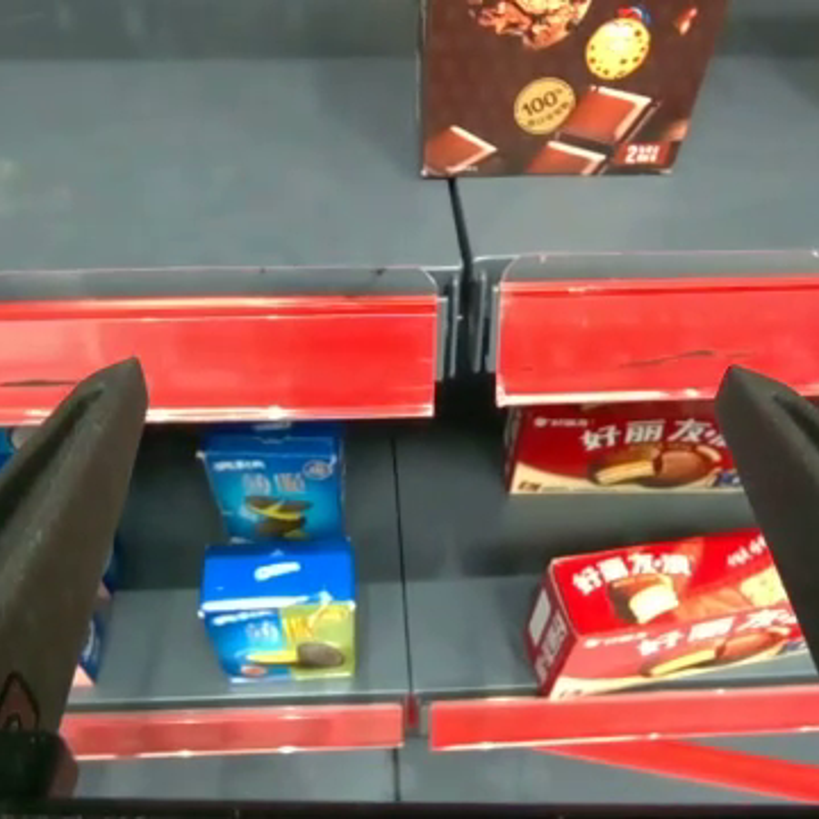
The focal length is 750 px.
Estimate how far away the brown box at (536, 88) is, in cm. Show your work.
True span: about 9.0 cm
Edge pixels: (422, 88), (697, 88)
Span in the image = 697 - 422 = 275 px
Distance = focal length * true span / span in the image = 750 * 9.0 / 275 = 24.5 cm
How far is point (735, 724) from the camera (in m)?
0.56
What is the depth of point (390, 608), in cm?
58.7
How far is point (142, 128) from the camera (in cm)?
28.4
